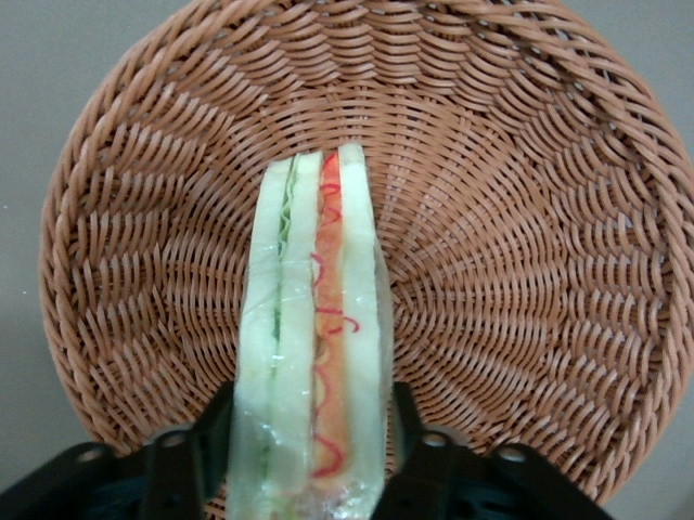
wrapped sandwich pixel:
column 316, row 359
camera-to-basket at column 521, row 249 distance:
215 mm
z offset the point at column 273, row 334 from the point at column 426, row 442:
36 mm
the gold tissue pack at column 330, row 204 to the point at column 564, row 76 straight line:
gold tissue pack not found
